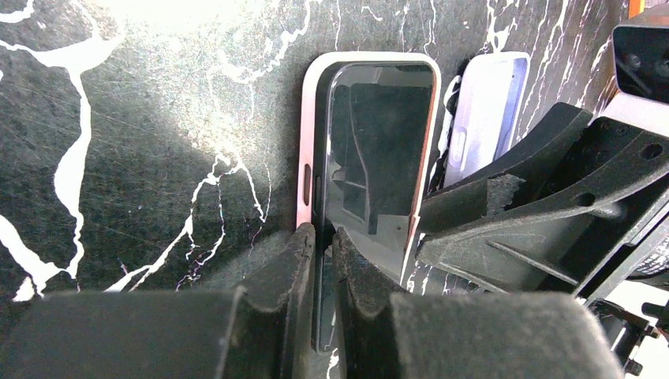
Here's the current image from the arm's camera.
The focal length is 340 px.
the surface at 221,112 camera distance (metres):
0.116
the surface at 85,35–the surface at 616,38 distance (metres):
0.244
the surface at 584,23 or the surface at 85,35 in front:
surface at 85,35
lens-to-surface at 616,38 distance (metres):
0.184
